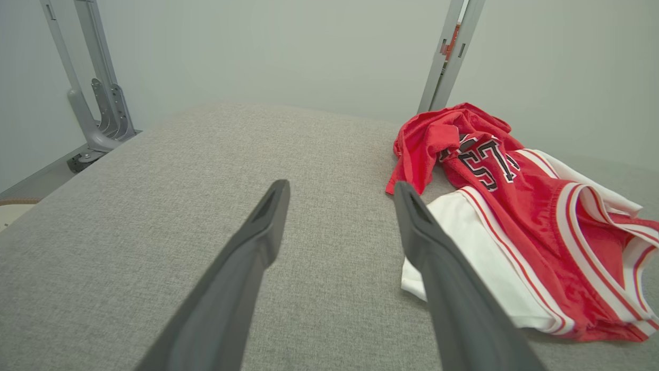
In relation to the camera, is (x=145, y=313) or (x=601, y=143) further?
(x=601, y=143)

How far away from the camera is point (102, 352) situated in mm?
157

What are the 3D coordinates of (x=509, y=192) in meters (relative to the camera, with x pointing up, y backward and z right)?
(-0.007, -0.269, 0.190)

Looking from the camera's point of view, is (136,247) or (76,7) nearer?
(136,247)

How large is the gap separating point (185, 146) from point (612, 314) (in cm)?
46.2

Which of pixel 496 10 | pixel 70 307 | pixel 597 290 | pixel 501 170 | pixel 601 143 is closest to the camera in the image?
pixel 70 307

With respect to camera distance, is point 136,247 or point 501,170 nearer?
point 136,247

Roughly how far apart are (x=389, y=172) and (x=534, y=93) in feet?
2.245

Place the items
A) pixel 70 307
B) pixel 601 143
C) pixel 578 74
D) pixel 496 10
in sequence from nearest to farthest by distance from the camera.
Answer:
pixel 70 307
pixel 496 10
pixel 578 74
pixel 601 143

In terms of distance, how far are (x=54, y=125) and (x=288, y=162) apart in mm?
820

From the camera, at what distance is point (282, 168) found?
313mm

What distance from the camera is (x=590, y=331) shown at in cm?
19.1

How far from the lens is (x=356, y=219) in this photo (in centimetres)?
26.0

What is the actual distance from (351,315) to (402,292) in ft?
0.152

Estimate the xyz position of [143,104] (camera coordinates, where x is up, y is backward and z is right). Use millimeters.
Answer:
(276, -863, -632)

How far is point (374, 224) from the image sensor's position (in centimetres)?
25.8

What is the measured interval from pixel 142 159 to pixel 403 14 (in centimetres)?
66.1

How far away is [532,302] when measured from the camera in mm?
192

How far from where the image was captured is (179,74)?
788mm

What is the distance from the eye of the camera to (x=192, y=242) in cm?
22.3

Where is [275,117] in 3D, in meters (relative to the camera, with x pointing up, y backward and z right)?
(0.116, -0.440, -0.092)

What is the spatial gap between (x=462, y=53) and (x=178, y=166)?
731 mm

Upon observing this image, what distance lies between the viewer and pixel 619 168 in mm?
453
